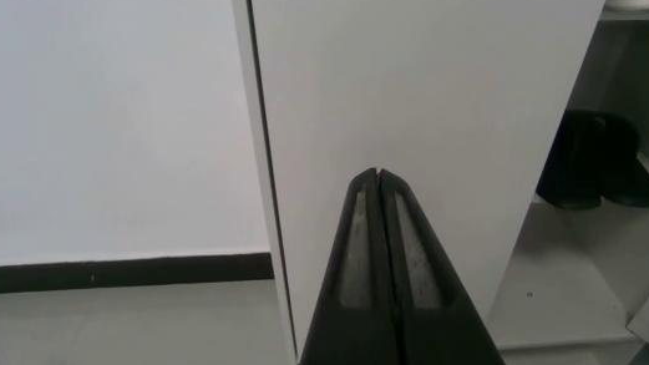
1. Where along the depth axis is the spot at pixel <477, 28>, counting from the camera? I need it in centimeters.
Somewhere near 26.4 cm.
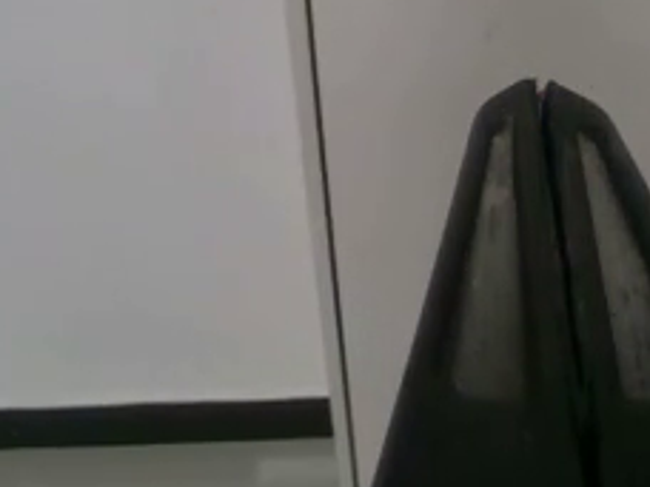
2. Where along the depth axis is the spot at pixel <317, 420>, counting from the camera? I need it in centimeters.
Somewhere near 106.7 cm.
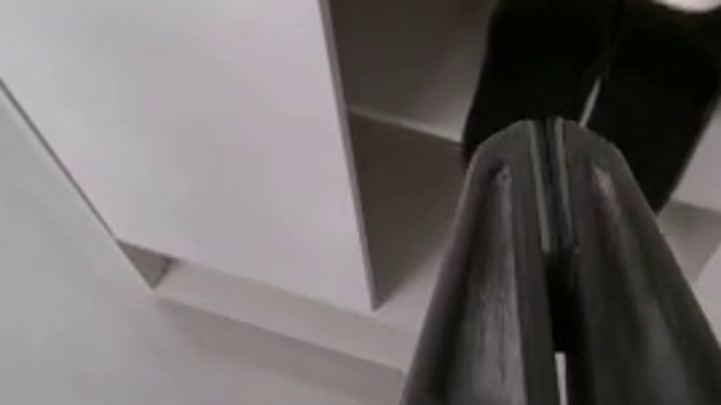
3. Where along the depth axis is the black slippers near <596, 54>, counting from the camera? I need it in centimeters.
Somewhere near 60.2 cm.
